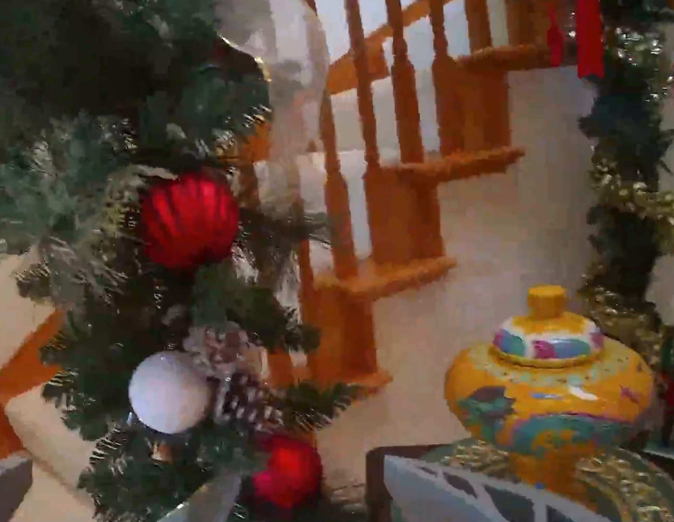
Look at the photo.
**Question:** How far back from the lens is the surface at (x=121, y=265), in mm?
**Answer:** 320 mm

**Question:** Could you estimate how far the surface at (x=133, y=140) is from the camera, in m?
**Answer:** 0.360 m

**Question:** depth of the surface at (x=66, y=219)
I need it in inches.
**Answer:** 11.7 in

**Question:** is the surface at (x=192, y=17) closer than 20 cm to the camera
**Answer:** no

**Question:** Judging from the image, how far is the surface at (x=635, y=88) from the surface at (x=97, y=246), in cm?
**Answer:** 95.6 cm

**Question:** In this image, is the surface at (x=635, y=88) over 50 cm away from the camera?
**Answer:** yes

